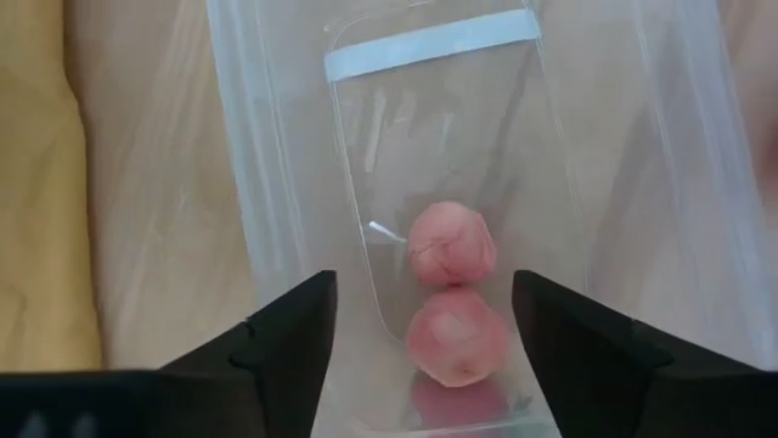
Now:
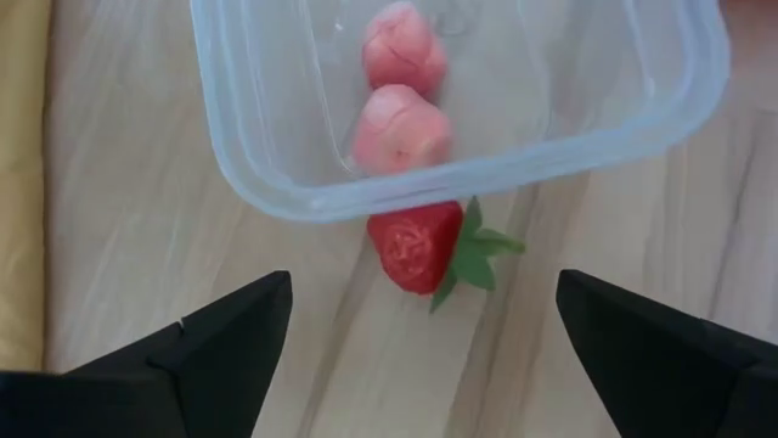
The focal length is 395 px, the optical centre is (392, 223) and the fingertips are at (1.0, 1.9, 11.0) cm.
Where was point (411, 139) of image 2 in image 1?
[479, 363]
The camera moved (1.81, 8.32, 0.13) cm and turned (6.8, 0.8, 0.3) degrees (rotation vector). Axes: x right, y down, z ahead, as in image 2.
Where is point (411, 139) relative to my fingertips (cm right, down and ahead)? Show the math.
Match in image 1: (479, 363)
Lens distortion: small
Corrected for the turn = (479, 363) rotated by (-6.8, -0.8, -0.3) degrees = (478, 417)
Disparity in y = 417 - 139 = 278 px
Pixels from centre = 417 - 223 = 194 px
Depth = (focal length · move down - pixels from centre · move ahead) / disparity = (395 · 8.32 - 194 · 0.13) / 278 = (3286.4 - 25.22) / 278 = 3261.18 / 278 = 11.7 cm
Right of the camera = (x - centre x) · depth / focal length = (411 - 392) · 11.7 / 395 = 0.6 cm
Down from the camera = (y - centre y) · depth / focal length = (139 - 223) · 11.7 / 395 = -2.5 cm
From the fingertips = (right, down, depth) - fingertips = (0.6, -2.5, 11.7) - (1.0, 1.9, 11.0) = (-0.4, -4.4, 0.7) cm
Would closing now pinch that exact spot? no
